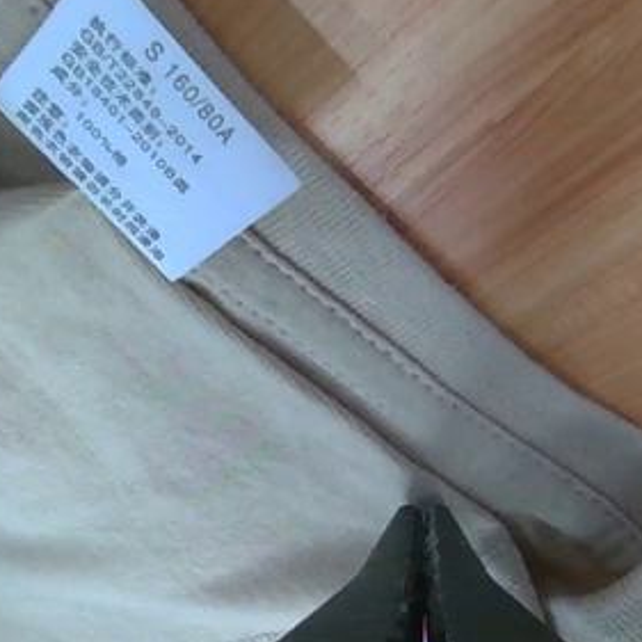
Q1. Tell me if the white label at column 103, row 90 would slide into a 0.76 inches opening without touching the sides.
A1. no

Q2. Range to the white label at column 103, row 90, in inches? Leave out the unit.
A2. 3.9

